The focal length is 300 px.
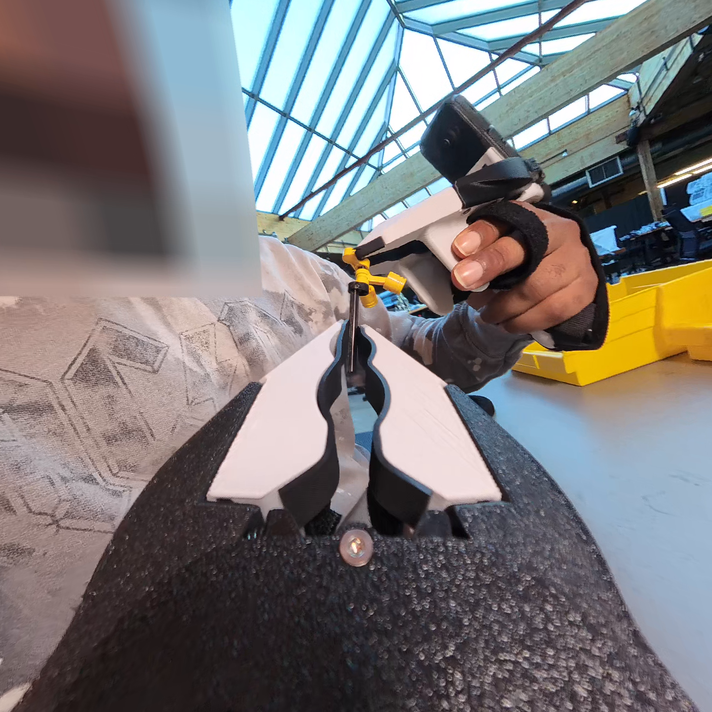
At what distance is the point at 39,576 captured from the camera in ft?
0.521

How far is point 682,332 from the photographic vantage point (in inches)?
14.40

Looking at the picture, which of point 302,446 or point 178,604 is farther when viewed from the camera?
point 302,446

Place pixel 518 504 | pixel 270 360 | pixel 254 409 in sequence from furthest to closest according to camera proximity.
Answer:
1. pixel 270 360
2. pixel 254 409
3. pixel 518 504

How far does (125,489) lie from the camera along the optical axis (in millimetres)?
185

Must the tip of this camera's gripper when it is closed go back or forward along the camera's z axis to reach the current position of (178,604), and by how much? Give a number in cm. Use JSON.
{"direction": "back", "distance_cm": 10.8}

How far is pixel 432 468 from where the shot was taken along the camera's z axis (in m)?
0.070

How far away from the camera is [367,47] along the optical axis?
4.874 meters

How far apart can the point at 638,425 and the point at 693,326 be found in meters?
0.172

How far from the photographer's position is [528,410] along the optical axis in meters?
0.400

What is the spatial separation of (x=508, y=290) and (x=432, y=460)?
16.5cm

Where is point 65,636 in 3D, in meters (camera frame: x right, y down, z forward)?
(-0.044, 0.042, 0.045)

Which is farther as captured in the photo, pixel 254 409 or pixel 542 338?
pixel 542 338

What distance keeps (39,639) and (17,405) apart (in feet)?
0.426

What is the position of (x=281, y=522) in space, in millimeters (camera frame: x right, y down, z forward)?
(-15, 33, 58)

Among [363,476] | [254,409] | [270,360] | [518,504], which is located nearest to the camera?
[518,504]

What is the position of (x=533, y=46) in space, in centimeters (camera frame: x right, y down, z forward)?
(287.7, -501.8, 484.4)

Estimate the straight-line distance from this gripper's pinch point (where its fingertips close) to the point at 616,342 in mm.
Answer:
432

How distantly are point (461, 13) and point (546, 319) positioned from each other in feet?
23.346

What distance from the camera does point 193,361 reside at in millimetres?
243

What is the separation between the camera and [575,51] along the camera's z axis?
3.800 meters

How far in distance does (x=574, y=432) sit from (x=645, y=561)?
16.3 cm

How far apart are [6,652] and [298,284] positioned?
34.9 cm

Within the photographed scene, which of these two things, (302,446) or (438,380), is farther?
(438,380)

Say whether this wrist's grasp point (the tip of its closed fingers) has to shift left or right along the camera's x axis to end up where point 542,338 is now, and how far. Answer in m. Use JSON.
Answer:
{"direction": "right", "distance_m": 0.132}

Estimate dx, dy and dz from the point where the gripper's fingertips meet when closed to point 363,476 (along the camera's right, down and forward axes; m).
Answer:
(0.008, 0.151, 0.185)

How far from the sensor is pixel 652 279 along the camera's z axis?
1.766 feet
